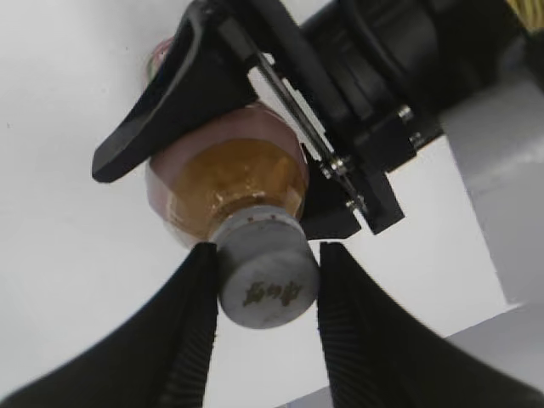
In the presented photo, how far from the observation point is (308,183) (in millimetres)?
157

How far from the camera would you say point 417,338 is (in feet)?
0.241

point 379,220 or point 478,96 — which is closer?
point 478,96

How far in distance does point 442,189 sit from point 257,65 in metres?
0.331

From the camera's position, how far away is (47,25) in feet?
0.849

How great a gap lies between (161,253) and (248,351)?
0.515ft

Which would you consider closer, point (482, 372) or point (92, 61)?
point (482, 372)

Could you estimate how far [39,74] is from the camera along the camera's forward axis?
0.268 metres

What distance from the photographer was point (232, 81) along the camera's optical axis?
0.403ft

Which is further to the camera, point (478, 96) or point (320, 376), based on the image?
point (320, 376)

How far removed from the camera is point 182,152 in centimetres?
13.4

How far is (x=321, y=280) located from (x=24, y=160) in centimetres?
25.9

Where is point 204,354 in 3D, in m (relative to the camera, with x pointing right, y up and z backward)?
(-0.016, -0.039, -0.098)

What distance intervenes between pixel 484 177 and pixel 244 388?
44.1 cm

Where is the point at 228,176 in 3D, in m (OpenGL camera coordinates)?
(-0.014, 0.004, -0.129)

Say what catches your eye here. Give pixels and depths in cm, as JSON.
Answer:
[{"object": "ribbed white cap", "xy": [267, 274], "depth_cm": 10.4}]

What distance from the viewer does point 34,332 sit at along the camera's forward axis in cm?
34.5

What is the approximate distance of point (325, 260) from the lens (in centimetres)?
10.6
